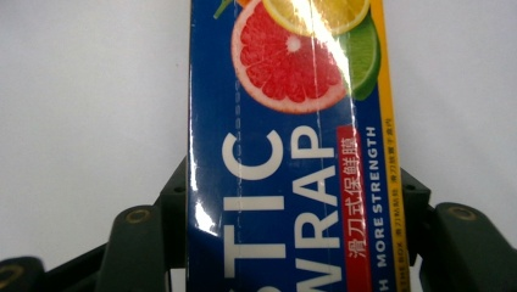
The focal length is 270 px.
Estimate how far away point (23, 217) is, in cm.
11.8
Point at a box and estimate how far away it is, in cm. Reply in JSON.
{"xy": [296, 225], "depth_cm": 5.3}
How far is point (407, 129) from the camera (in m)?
0.12
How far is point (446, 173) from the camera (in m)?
0.12
